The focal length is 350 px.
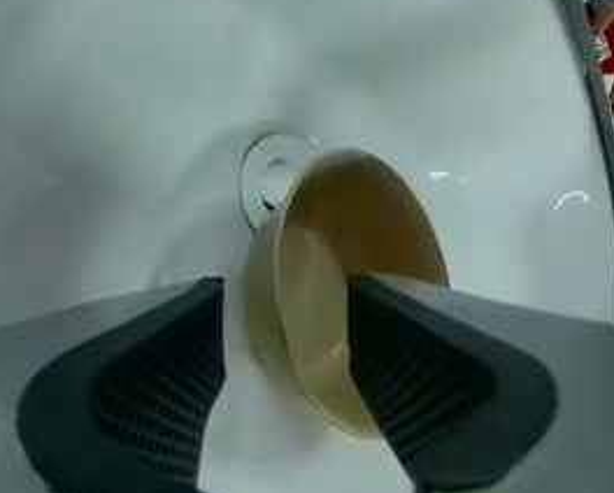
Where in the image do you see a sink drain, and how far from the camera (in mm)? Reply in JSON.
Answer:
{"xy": [268, 175], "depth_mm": 171}

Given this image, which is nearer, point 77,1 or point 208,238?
point 77,1

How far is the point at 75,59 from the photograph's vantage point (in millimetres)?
99

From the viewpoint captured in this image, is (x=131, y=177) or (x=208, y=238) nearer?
(x=131, y=177)

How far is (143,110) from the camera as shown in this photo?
12.3cm

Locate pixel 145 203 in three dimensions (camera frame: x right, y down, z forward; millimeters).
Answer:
(-64, -14, 132)

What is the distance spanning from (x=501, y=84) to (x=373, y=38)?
3.46 inches

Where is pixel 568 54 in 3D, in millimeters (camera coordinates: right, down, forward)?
(162, -100, 163)

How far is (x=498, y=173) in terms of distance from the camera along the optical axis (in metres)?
0.242

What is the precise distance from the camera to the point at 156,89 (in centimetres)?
12.4

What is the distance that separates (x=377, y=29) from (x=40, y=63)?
15.0cm

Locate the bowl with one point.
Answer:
[345, 268]

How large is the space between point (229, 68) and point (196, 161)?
0.046m

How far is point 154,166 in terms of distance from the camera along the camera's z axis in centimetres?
13.2

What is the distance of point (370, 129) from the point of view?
0.206 meters

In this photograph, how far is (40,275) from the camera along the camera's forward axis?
110 mm

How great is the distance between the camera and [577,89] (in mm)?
187

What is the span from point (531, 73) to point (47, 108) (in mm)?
244

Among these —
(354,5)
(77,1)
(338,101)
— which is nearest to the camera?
(77,1)
